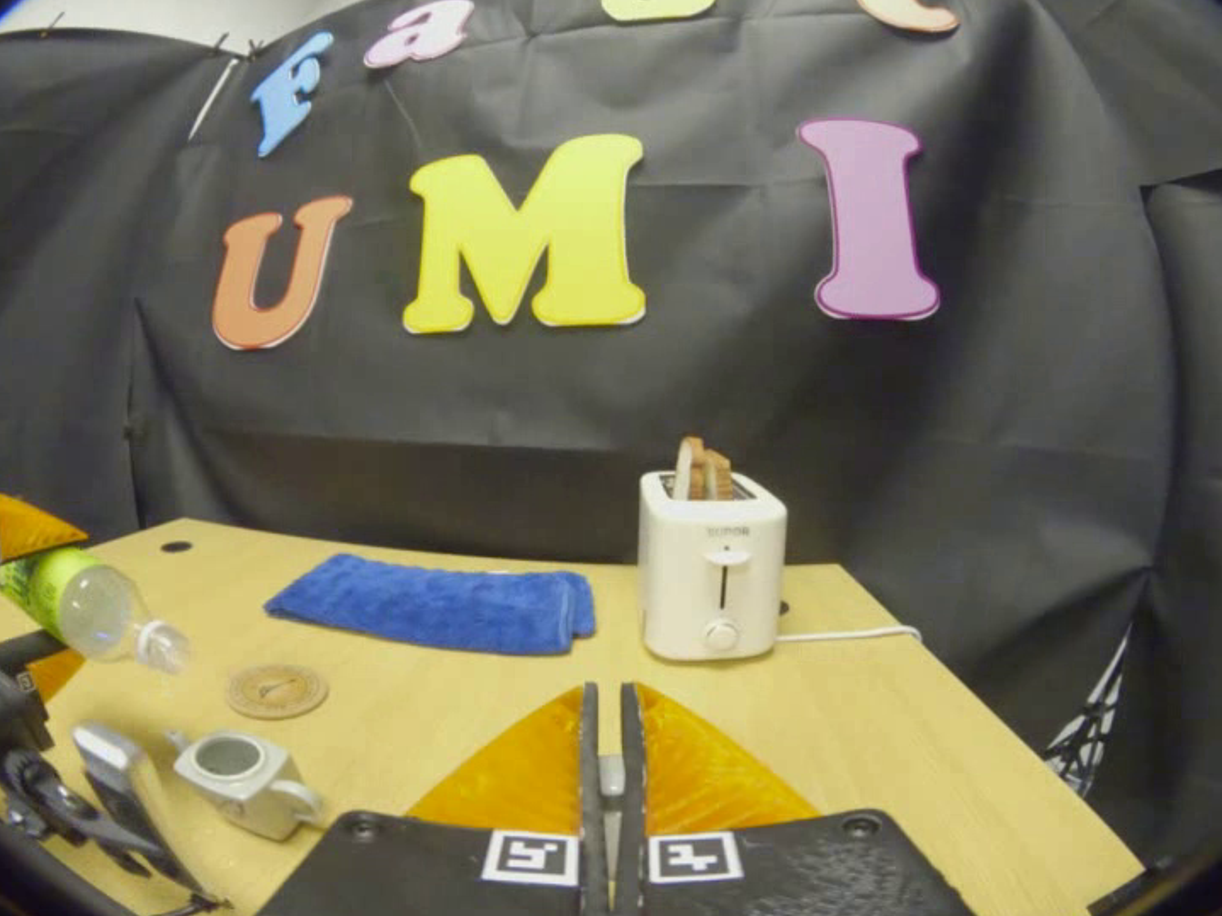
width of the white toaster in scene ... 0.124 m.
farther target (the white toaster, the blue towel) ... The blue towel.
